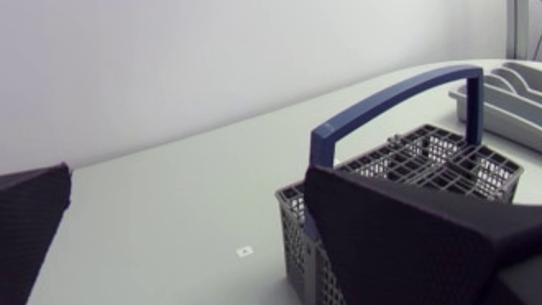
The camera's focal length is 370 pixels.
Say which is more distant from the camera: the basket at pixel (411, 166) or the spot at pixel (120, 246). spot at pixel (120, 246)
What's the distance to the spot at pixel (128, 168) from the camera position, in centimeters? 66.7
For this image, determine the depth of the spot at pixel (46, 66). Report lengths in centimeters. 58.7
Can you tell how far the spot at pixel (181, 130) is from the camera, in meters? 0.768
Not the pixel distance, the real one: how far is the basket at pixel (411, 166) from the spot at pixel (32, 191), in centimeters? 35.3
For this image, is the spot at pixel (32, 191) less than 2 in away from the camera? no
